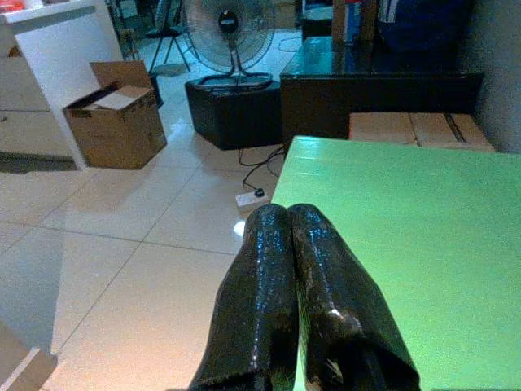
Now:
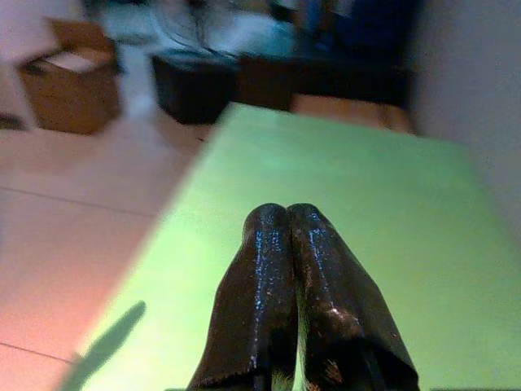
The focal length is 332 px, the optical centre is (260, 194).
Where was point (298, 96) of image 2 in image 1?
[347, 115]
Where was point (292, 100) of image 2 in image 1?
[342, 120]
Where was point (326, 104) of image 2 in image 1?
[381, 121]
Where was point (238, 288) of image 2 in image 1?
on the gripper
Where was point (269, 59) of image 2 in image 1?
[312, 78]
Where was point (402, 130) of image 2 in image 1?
[476, 143]
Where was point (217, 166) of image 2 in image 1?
hidden
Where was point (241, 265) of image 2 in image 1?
on the gripper
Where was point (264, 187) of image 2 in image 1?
hidden
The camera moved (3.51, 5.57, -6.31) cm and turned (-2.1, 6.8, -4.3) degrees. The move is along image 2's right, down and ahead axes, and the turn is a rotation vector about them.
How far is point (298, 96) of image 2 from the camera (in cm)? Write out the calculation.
In image 1: (347, 115)
Lens distortion: small
Corrected for the turn = (347, 115) rotated by (2.1, -6.8, 4.3) degrees = (313, 109)
Shift in x = 313 - 298 = 15 px
Pixels from centre = 313 - 260 = 53 px
Depth = (focal length * move right - pixels from centre * move ahead) / shift = (332 * 3.51 - 53 * (-6.31)) / 15 = (1165.32 - (-334.43)) / 15 = 1499.75 / 15 = 100.0 cm
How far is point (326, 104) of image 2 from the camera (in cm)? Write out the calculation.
In image 1: (381, 121)
Lens distortion: small
Corrected for the turn = (381, 121) rotated by (2.1, -6.8, 4.3) degrees = (344, 119)
Shift in x = 344 - 326 = 18 px
Pixels from centre = 344 - 260 = 84 px
Depth = (focal length * move right - pixels from centre * move ahead) / shift = (332 * 3.51 - 84 * (-6.31)) / 18 = (1165.32 - (-530.04)) / 18 = 1695.36 / 18 = 94.2 cm
